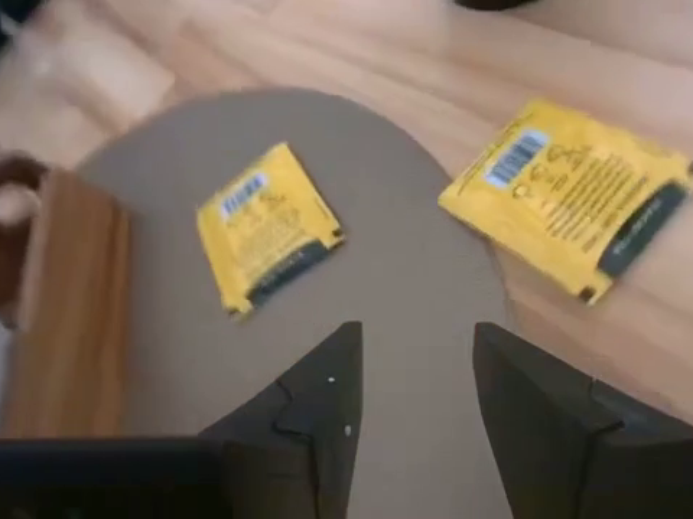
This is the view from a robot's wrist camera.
Looking through the camera, the yellow lemon tea sachet at pixel 571,192 is about 17.6 centimetres away.
The width across the yellow lemon tea sachet at pixel 571,192 works out to 7.3 centimetres.
